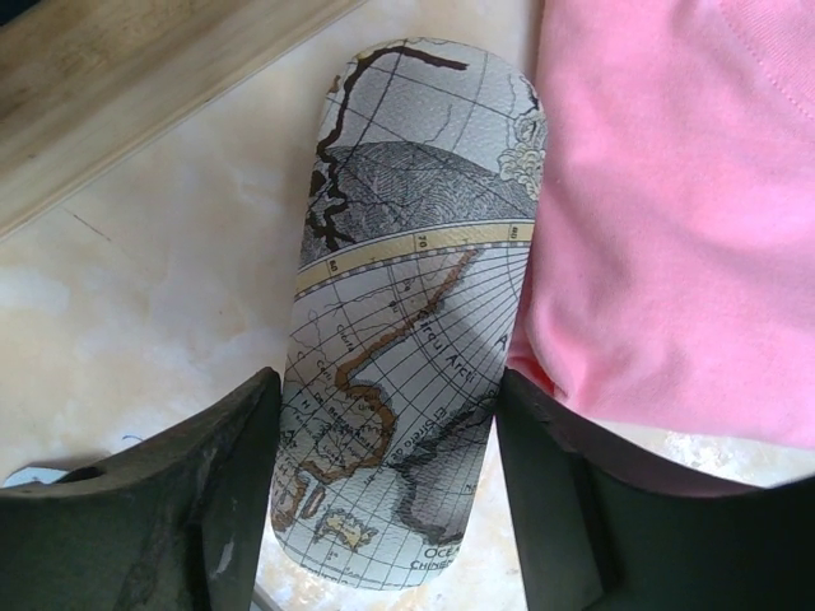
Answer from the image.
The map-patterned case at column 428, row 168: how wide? Around 5.8 centimeters.
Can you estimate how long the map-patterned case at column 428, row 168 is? Around 15.4 centimeters.
